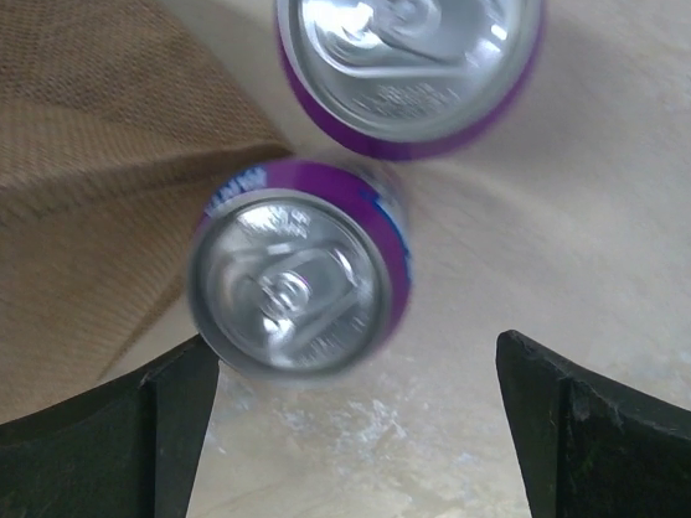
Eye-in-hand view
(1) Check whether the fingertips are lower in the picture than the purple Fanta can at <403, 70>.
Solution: Yes.
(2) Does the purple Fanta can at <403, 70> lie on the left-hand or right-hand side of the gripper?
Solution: Right, judging by the image.
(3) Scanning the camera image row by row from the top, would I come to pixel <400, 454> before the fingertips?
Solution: No.
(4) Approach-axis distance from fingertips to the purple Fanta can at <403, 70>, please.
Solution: I'd say 2 cm.
